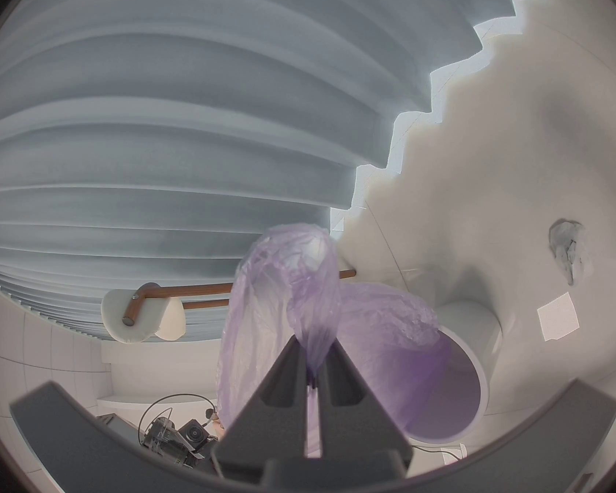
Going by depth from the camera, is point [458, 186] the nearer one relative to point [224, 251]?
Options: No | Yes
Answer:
Yes
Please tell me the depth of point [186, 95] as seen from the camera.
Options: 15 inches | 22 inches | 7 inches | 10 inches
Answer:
10 inches
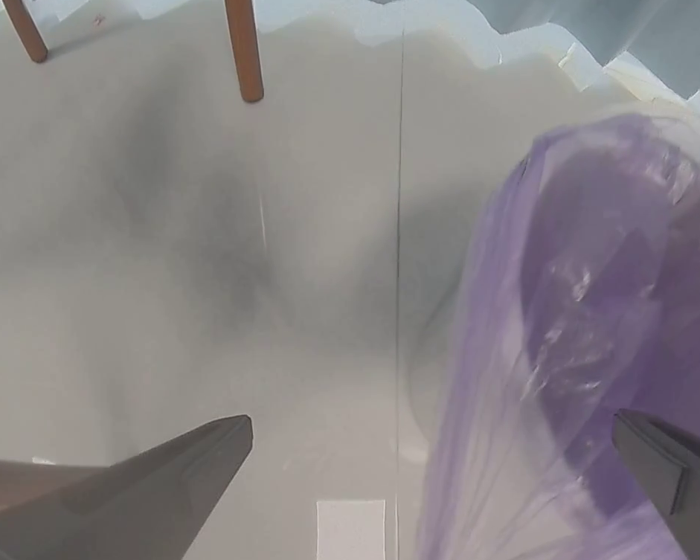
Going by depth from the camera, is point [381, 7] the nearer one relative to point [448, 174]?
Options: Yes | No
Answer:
No
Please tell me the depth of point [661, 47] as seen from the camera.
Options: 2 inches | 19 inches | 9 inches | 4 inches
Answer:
19 inches
